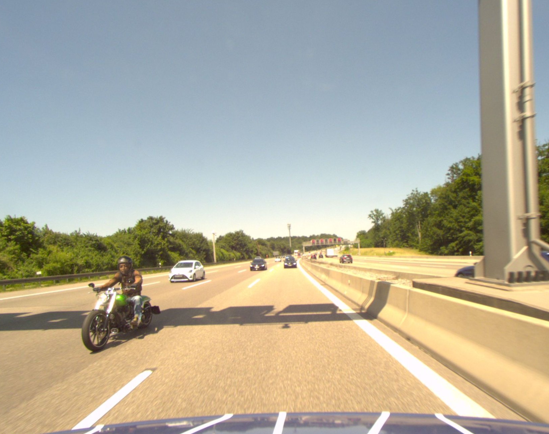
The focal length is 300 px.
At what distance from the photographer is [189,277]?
20.5 m

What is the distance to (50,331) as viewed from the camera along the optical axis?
24.2 ft

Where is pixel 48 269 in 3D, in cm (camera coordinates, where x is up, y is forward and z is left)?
(-492, 2833, 2082)

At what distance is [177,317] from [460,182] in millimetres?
85246

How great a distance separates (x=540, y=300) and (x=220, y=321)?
6.63 metres

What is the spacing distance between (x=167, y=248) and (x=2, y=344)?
50.9 metres

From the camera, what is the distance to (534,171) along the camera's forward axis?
65.7m

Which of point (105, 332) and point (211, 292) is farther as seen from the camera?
point (211, 292)

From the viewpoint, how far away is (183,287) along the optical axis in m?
17.8

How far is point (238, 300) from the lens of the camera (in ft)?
38.5

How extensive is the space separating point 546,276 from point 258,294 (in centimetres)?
1071

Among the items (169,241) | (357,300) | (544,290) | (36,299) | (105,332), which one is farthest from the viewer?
(169,241)

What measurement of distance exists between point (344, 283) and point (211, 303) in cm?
516

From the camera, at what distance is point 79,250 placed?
35.2 meters

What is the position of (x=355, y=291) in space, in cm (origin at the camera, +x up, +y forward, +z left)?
(-243, 960, -266)

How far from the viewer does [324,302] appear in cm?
1032

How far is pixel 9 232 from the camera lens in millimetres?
28951

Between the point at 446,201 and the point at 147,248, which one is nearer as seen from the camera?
the point at 147,248

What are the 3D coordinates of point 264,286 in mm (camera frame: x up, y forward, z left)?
(-3995, 17087, 554)

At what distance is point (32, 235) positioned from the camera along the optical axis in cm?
3070

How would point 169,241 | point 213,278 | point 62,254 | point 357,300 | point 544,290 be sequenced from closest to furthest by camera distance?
point 544,290 → point 357,300 → point 213,278 → point 62,254 → point 169,241

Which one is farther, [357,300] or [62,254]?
[62,254]

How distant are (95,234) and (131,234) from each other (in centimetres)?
759
